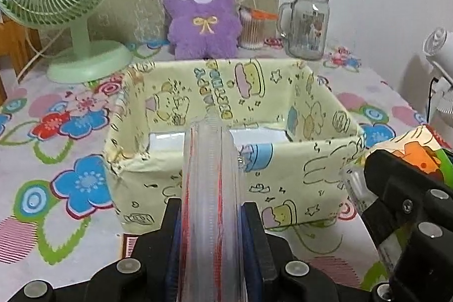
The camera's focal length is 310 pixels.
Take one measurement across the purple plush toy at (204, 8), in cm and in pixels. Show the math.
Physical size ≈ 13.8 cm
Edges: (165, 14), (237, 4)
Size in the image = √((237 − 165)² + (14 − 4)²) = 73 px
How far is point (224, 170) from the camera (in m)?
0.110
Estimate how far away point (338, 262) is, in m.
0.229
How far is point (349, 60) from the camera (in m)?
0.585
